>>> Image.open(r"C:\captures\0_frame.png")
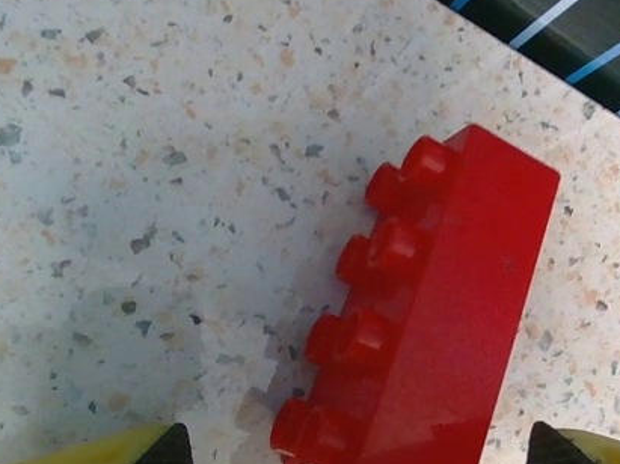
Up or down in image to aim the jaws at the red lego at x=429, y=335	up
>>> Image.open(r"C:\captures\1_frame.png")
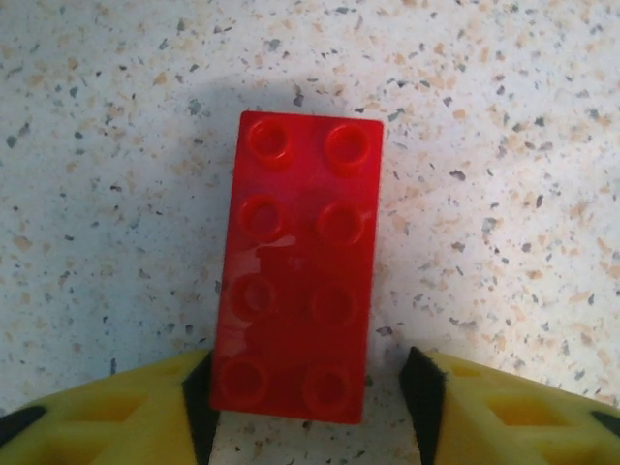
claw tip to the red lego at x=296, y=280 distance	0.029 m
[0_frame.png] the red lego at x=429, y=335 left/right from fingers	0.011 m to the right
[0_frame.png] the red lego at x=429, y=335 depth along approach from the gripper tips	0.010 m
